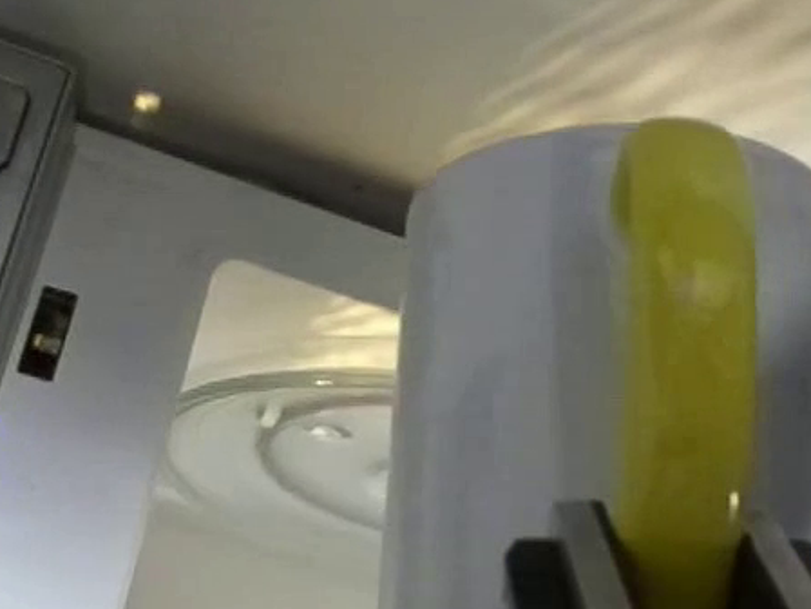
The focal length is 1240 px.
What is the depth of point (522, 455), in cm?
17.5
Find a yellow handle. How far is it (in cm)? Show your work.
Position in the image: (681, 176)
Opposite edges: (623, 388), (755, 388)
Size in the image = 755 - 623 = 132 px
True size ≈ 1.6 cm
Depth = focal length · true size / size in the image = 1240 · 1.6 / 132 = 15.0 cm
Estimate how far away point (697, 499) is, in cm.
15.4
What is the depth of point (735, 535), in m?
0.16
